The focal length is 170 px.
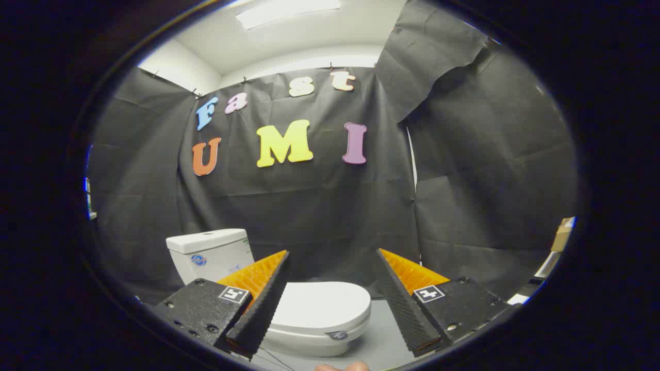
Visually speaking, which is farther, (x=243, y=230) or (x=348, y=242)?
(x=348, y=242)

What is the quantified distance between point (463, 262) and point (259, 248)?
1.324 metres

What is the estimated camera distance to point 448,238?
2.213ft

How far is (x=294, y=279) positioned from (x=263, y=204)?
2.362ft

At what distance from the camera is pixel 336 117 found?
1087mm

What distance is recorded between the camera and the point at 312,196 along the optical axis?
111.1 cm

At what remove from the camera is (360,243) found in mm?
1126

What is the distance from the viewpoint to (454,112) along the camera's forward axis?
53.8 cm

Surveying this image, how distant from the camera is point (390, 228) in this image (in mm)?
1079

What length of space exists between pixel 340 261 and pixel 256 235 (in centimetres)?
65.8

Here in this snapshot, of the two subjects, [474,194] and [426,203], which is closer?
[474,194]

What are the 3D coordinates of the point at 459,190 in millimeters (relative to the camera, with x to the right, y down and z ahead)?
(588, 14, 618)

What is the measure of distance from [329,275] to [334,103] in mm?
1482

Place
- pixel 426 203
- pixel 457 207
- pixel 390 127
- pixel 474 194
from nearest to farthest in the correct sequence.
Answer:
pixel 474 194, pixel 457 207, pixel 426 203, pixel 390 127

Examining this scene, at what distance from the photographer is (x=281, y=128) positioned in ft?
3.557

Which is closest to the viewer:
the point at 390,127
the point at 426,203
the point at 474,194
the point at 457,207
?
the point at 474,194

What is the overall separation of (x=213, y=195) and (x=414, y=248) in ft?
5.246

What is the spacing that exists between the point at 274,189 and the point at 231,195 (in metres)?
0.365

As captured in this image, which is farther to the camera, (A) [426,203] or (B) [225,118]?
(B) [225,118]

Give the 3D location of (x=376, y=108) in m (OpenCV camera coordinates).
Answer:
(0.309, -0.680, 1.081)

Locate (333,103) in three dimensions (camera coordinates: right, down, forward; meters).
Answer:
(-0.007, -0.711, 1.072)

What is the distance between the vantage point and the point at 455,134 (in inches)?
22.81

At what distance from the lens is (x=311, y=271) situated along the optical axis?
1108 mm
